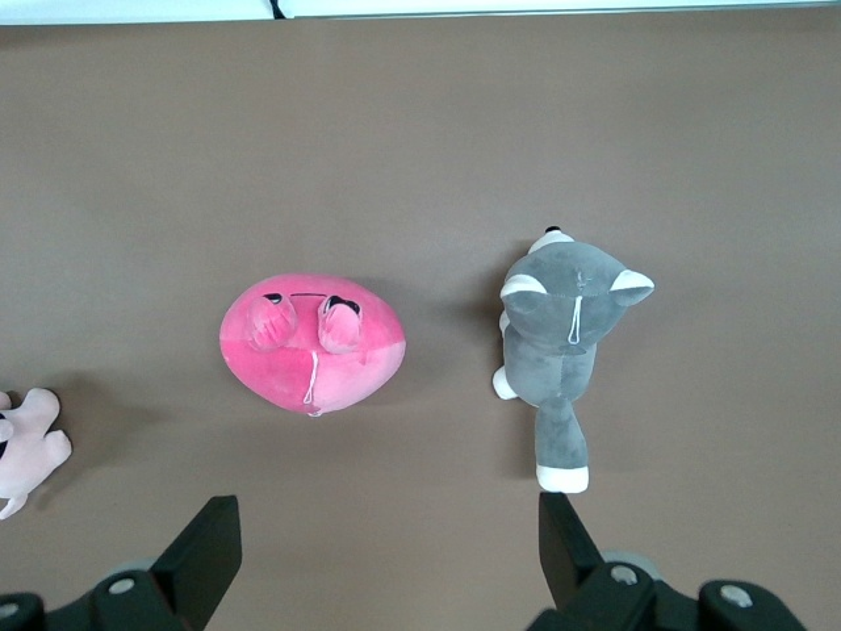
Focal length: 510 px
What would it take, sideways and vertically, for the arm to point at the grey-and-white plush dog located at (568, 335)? Right by 15 centimetres and up by 1 centimetre.
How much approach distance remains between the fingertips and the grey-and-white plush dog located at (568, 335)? 32 centimetres.
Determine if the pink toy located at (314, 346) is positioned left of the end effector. Yes.
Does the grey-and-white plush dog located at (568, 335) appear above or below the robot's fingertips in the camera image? In the camera image, the grey-and-white plush dog located at (568, 335) is above the robot's fingertips.
